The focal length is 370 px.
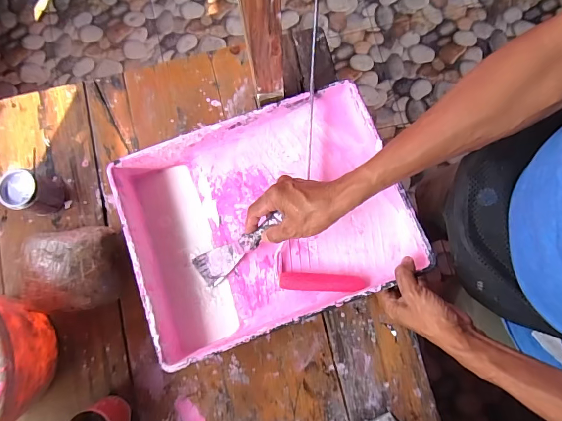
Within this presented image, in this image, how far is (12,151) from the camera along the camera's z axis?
0.587 m

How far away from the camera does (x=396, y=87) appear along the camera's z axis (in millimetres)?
1395

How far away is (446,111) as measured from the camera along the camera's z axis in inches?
13.89

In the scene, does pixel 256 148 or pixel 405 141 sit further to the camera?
pixel 256 148

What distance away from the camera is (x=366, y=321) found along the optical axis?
1.728 feet

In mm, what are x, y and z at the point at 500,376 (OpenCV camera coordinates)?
(207, 156, 352)

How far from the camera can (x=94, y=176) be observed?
577 millimetres

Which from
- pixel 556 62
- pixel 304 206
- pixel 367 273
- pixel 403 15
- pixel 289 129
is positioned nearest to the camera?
pixel 556 62

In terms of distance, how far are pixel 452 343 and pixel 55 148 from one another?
0.621m

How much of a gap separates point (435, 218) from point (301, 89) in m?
0.339

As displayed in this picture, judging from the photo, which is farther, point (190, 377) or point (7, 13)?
point (7, 13)

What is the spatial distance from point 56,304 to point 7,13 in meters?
1.611

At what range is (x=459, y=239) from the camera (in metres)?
0.414

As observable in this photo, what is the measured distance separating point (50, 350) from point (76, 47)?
1355mm

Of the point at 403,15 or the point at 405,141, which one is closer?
the point at 405,141

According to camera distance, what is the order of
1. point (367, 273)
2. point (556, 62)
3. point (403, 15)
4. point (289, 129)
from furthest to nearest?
point (403, 15), point (289, 129), point (367, 273), point (556, 62)

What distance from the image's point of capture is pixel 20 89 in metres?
1.417

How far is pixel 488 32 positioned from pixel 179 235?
1.486 meters

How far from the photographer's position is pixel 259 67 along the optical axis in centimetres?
43.6

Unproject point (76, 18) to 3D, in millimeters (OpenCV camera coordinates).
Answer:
(-813, -768, 1489)

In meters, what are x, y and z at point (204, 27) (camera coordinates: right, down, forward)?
(-0.296, -0.709, 1.447)

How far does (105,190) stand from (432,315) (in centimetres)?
48.6

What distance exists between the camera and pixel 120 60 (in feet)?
4.704
